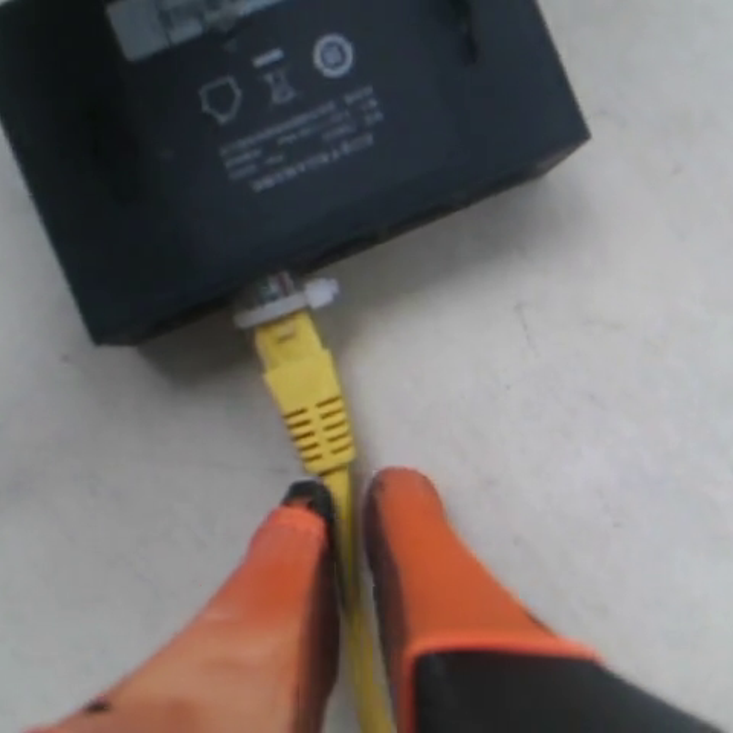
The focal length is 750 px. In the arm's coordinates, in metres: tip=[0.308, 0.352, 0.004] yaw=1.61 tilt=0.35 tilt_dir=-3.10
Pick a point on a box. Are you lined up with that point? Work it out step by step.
Box: at (271, 139)
Going straight down, the gripper lands at: (353, 524)
Gap right in the image ≈ -0.015 m
Gap up in the image ≈ 0.062 m
Image right, in the arm's axes = (cos(yaw), sin(yaw)) = (cos(1.61), sin(1.61)) = (-0.039, 0.999)
Image up, in the arm's axes = (-sin(yaw), cos(yaw)) = (-0.999, -0.039)
Move = gap right · image right + gap up · image up = -0.015 · (-0.039, 0.999) + 0.062 · (-0.999, -0.039) = (-0.061, -0.017) m
Goal = tip + move = (0.308, 0.352) + (-0.061, -0.017) = (0.247, 0.335) m
Length of the move = √((-0.061)² + (-0.017)²) = 0.063 m
Lined up (within 0.02 m)? 0.063 ≥ 0.02, so no
